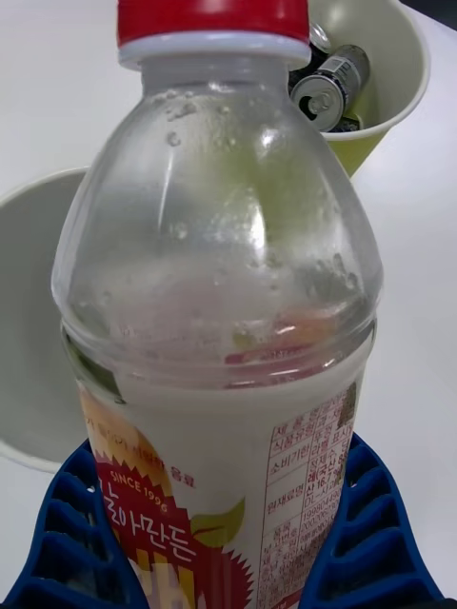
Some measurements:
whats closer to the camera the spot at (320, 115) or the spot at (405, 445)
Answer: the spot at (320, 115)
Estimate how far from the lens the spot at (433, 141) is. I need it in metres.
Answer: 0.588m
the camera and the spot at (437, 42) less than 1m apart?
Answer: yep
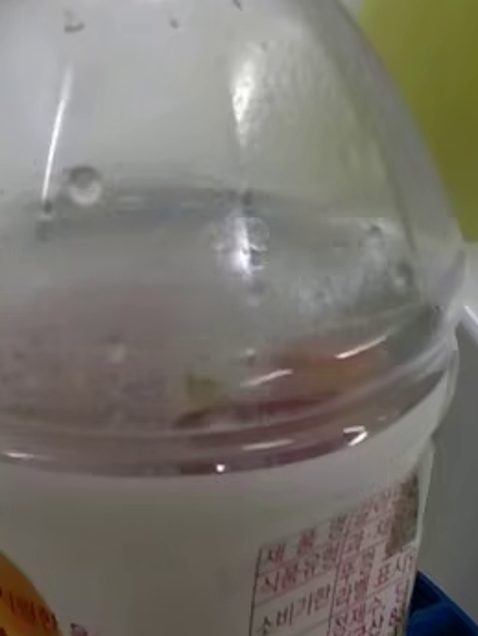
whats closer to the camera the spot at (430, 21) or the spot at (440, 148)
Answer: the spot at (430, 21)
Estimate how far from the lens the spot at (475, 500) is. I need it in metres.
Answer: 0.212m
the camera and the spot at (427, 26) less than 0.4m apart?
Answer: yep
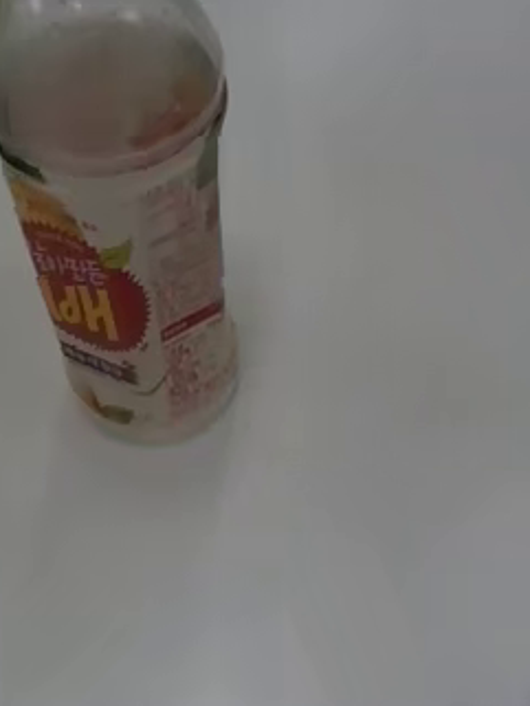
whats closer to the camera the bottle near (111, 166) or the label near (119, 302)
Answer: the bottle
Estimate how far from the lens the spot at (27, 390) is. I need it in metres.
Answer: 0.356m
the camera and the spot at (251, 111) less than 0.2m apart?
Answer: nope
